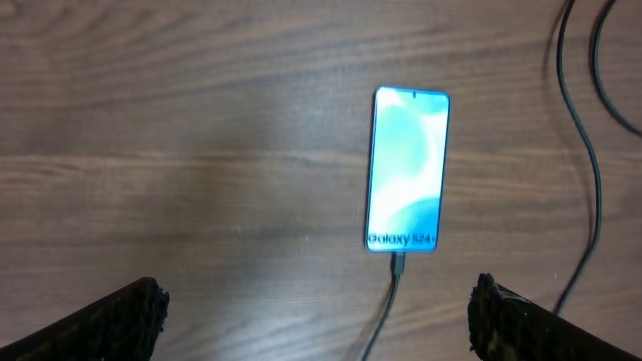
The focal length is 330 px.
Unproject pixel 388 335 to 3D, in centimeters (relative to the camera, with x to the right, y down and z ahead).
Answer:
(7.1, 16.3, 34.3)

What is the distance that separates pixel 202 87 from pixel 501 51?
0.293 metres

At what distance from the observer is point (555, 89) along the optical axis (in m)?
0.340

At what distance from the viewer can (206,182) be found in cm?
29.6

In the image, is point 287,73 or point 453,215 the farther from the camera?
point 453,215

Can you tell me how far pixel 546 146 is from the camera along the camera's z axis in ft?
1.137

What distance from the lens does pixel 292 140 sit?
11.96 inches

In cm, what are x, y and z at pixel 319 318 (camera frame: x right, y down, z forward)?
(-0.2, 13.8, 32.8)

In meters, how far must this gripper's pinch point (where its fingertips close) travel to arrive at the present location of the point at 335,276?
0.239

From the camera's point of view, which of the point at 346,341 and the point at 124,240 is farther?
the point at 346,341

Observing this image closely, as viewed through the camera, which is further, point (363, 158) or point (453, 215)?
point (453, 215)

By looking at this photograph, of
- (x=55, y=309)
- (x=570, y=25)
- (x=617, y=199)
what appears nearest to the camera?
(x=55, y=309)

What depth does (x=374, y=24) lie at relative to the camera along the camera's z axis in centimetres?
30.3

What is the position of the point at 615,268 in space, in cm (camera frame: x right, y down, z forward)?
(34.5, 10.2, 37.9)

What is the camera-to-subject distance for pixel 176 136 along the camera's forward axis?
28.7 centimetres

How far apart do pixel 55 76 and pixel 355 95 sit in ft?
0.839

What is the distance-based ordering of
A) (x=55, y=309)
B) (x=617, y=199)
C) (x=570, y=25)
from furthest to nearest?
1. (x=617, y=199)
2. (x=570, y=25)
3. (x=55, y=309)

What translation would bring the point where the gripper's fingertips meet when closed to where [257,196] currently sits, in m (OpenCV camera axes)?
(-0.059, -0.020, 0.209)

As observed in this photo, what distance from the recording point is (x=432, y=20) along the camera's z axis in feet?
1.021

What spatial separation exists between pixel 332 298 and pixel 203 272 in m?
0.128

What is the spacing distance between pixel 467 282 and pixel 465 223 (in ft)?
0.217

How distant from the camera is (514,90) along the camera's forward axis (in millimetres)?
333

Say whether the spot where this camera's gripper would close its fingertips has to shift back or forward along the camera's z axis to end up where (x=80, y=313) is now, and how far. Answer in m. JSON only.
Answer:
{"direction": "back", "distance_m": 0.025}

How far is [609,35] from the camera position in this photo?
1.126 feet

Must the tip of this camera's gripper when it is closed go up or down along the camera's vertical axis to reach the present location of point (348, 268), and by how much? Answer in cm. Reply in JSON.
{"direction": "down", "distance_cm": 5.3}

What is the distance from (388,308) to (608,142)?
0.305 metres

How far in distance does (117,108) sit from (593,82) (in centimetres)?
47.4
